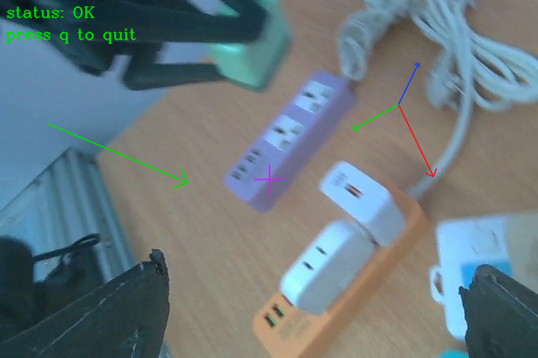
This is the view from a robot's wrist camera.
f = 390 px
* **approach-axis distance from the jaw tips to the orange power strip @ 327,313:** 0.130 metres.
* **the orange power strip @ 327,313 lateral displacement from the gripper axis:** Right 0.008 metres.
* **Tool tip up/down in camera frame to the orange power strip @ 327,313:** Down.
